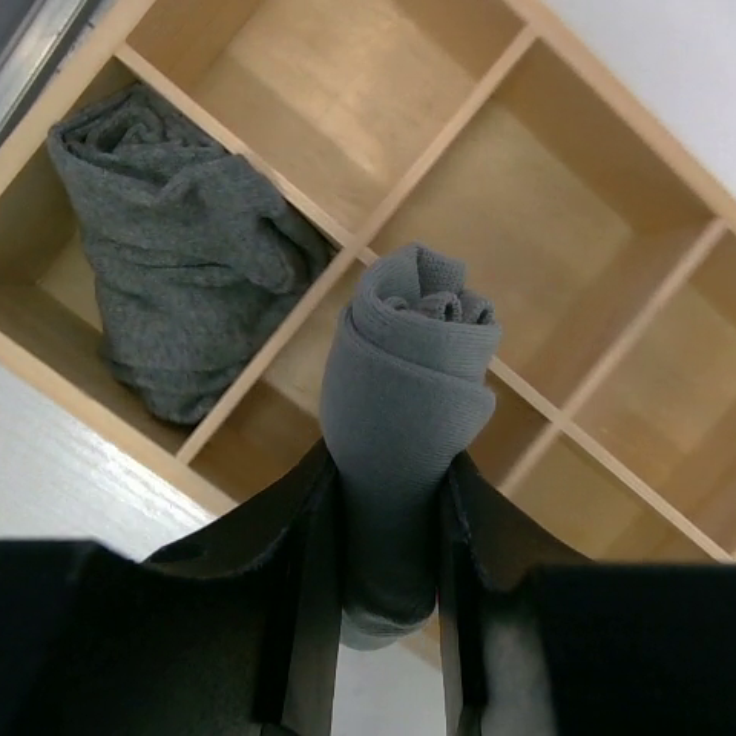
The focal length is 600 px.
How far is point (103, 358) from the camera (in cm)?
18.4
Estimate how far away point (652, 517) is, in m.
0.231
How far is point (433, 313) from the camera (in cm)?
11.5
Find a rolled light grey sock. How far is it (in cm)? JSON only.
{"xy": [407, 368], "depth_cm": 10.7}
